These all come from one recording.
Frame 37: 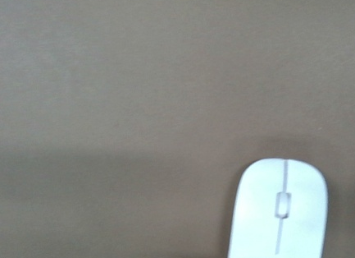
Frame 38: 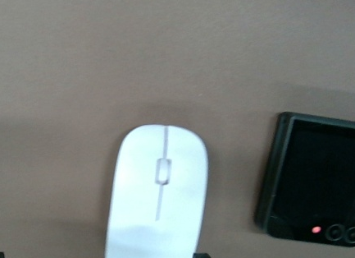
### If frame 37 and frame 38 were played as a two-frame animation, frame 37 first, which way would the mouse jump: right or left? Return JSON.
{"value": "left"}

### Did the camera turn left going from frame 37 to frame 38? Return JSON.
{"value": "no"}

